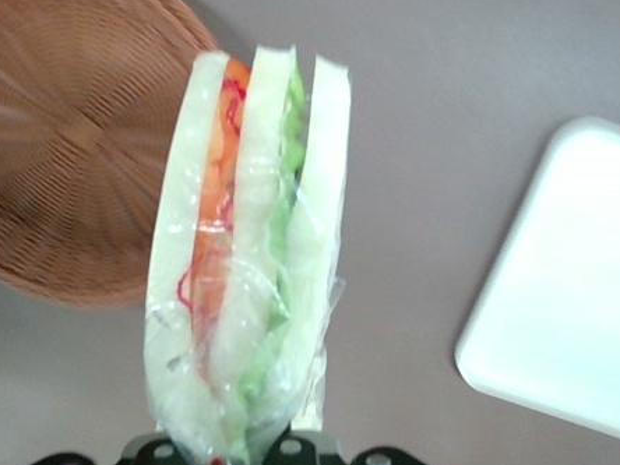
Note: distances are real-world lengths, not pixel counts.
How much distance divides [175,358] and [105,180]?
417 millimetres

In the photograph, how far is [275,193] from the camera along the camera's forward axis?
12.4 centimetres

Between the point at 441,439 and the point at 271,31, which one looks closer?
the point at 271,31

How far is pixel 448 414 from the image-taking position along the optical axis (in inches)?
21.49

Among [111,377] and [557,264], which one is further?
[111,377]

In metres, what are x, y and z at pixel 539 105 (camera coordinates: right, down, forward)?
(0.195, -0.108, 0.457)

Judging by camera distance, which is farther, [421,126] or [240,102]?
[421,126]

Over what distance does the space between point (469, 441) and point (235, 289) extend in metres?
0.514

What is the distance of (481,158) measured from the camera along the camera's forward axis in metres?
0.473

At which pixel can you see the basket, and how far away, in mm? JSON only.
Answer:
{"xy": [34, 119], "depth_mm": 478}

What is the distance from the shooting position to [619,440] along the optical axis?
0.540 m

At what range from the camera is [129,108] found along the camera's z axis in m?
0.468

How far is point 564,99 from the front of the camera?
1.492 feet

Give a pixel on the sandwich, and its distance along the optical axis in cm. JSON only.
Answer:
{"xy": [243, 288], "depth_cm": 11.4}

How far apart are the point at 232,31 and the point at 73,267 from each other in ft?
0.843

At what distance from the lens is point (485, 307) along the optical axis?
0.507m

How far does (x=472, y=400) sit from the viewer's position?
53.9 cm

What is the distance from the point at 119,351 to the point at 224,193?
1.582 ft

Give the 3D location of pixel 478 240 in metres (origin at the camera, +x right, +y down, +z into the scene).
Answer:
(0.153, 0.007, 0.494)
